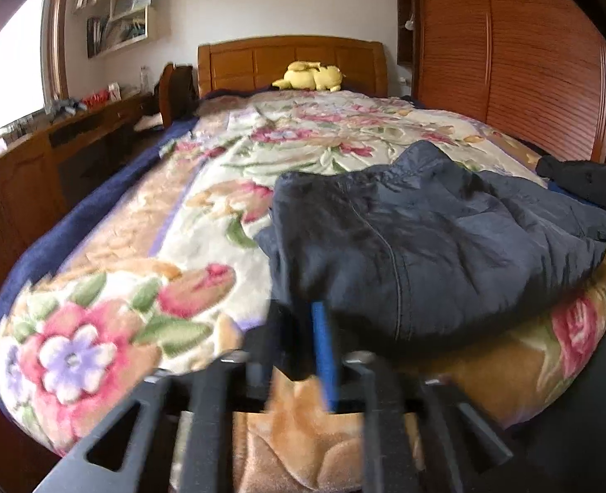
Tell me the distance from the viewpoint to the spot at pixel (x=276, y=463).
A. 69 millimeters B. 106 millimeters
B
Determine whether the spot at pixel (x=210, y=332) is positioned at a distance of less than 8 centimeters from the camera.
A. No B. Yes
A
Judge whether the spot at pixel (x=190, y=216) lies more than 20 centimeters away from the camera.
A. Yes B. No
A
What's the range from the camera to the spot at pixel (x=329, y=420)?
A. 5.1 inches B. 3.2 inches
A
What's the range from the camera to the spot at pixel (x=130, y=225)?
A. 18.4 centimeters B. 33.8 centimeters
B
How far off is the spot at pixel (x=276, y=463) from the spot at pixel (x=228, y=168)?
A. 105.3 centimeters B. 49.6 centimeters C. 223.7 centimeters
B
